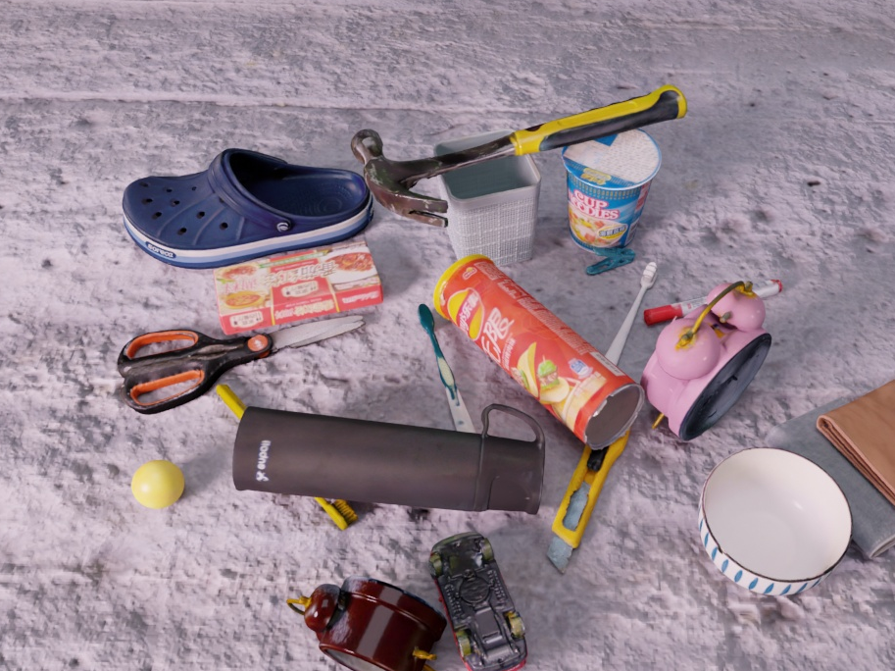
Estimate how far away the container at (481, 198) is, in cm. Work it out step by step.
Opposite edges: (498, 130), (498, 265)
Actual size parallel to the image plane ≈ 13.5 cm
Size in the image = 265 - 130 = 135 px
Focal length ≈ 900 px
Distance from the camera = focal length * actual size / size in the image = 900 * 13.5 / 135 = 90.0 cm
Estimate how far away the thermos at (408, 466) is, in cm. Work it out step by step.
Opposite edges: (232, 448), (544, 460)
Actual size parallel to the image plane ≈ 25.5 cm
Size in the image = sqrt((544 - 232)^2 + (460 - 448)^2) = 312 px
Distance from the camera = focal length * actual size / size in the image = 900 * 25.5 / 312 = 73.6 cm
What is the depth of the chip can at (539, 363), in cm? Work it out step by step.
Opposite edges: (443, 271), (628, 428)
Actual size parallel to the image plane ≈ 21.8 cm
Size in the image = sqrt((628 - 443)^2 + (428 - 271)^2) = 243 px
Distance from the camera = focal length * actual size / size in the image = 900 * 21.8 / 243 = 80.7 cm
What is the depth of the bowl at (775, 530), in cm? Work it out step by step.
Opposite edges: (698, 525), (851, 525)
Actual size parallel to the image plane ≈ 12.1 cm
Size in the image = 851 - 698 = 153 px
Distance from the camera = focal length * actual size / size in the image = 900 * 12.1 / 153 = 71.2 cm
